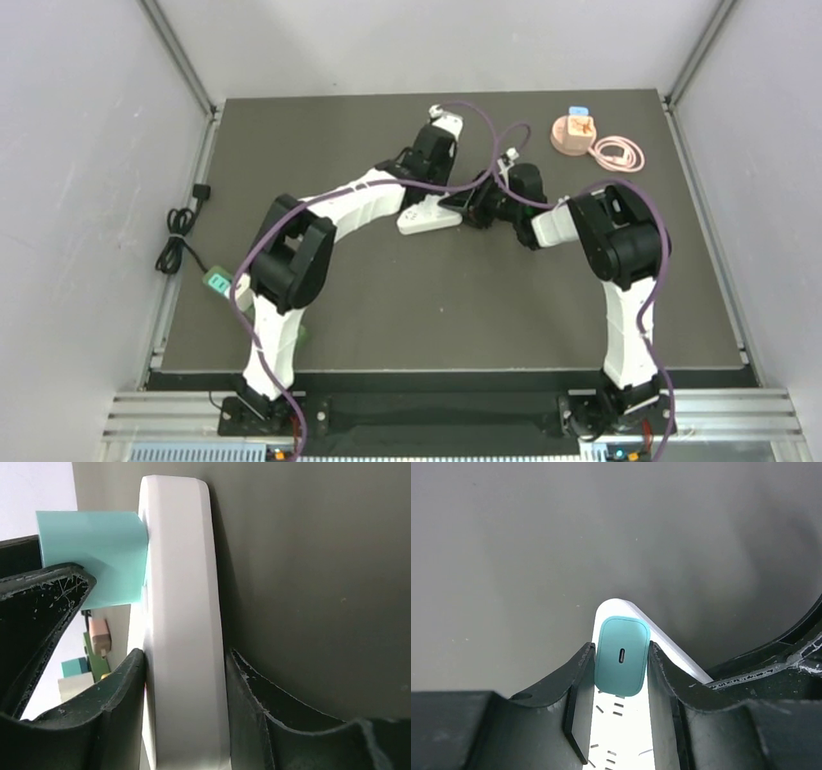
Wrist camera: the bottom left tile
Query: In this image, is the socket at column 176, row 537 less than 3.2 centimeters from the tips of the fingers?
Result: no
